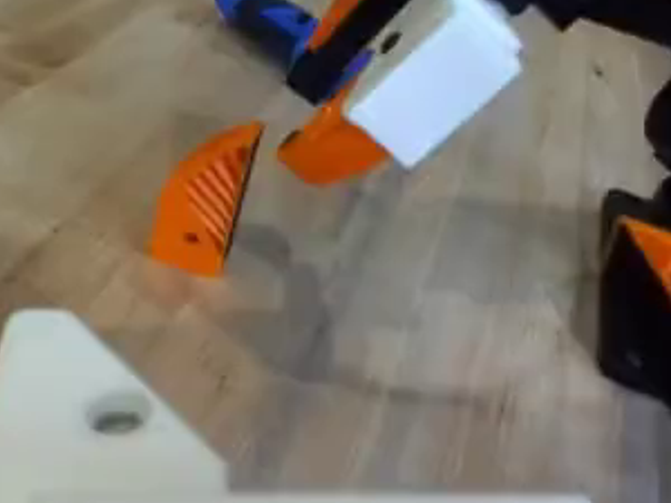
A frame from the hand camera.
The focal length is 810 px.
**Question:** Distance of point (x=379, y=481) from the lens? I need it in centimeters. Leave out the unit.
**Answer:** 35.5

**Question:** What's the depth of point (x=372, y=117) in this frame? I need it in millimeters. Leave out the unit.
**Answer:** 310

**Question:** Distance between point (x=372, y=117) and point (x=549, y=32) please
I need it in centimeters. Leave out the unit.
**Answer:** 62.3

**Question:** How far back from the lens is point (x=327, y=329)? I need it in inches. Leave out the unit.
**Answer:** 16.4

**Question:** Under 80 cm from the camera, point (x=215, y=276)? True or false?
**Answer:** True

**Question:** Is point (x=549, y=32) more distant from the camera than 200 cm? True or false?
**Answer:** False

